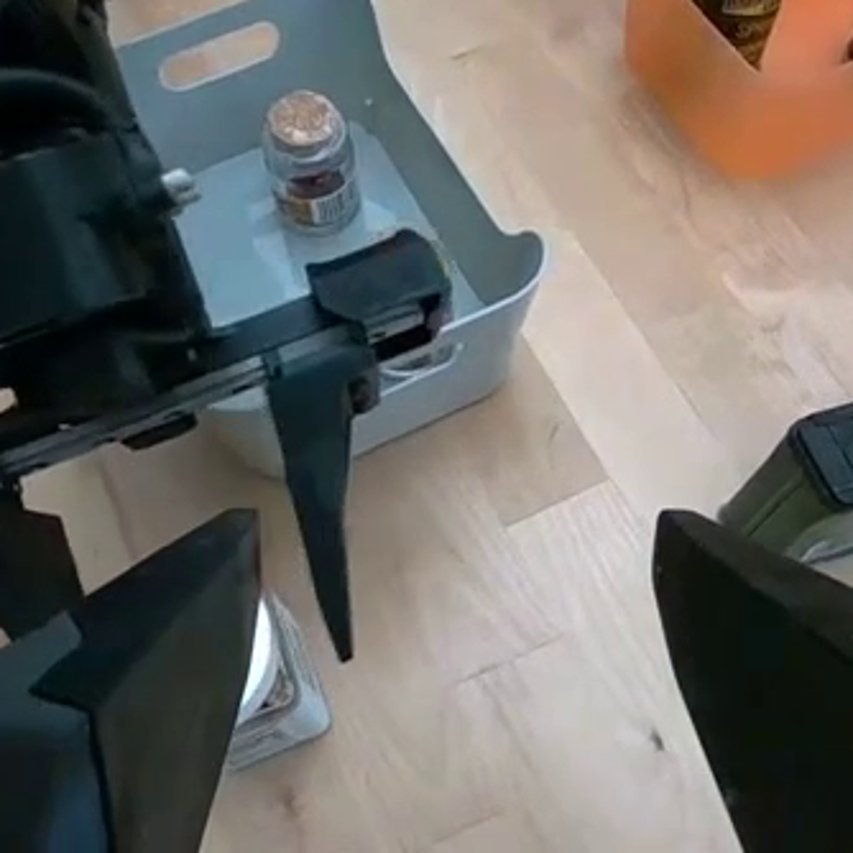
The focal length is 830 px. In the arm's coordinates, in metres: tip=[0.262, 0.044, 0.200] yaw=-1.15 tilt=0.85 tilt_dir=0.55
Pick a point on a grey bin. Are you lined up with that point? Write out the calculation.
Grey bin: at (440, 180)
Going straight down, the gripper lands at: (492, 721)
Gap right in the picture ≈ -0.009 m
Gap up in the picture ≈ 0.219 m
Picture right, in the arm's axes = (cos(yaw), sin(yaw)) = (cos(-1.15), sin(-1.15)) = (0.408, -0.913)
Picture up, in the arm's axes = (-sin(yaw), cos(yaw)) = (0.913, 0.408)
Move = gap right · picture right + gap up · picture up = -0.009 · (0.408, -0.913) + 0.219 · (0.913, 0.408) = (0.196, 0.098) m
New position = tip + move = (0.262, 0.044) + (0.196, 0.098) = (0.458, 0.142) m
Length of the move = √(0.196² + 0.098²) = 0.219 m
Lined up (within 0.02 m)? 0.219 ≥ 0.02, so no
